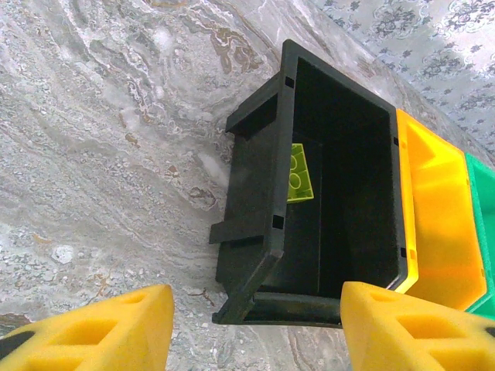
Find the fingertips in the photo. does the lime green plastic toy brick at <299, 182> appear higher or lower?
In the photo, the lime green plastic toy brick at <299, 182> appears higher than the fingertips.
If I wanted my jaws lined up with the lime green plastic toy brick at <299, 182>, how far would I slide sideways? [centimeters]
About 4cm to the right.
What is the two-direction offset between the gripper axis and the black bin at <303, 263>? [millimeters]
The gripper should go 42mm to the right and 99mm down.
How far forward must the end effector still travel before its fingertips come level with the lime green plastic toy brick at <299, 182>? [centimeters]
16cm along the approach axis.
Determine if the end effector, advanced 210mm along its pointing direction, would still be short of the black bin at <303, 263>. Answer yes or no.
No.
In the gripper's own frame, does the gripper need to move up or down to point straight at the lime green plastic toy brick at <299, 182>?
Shift down.
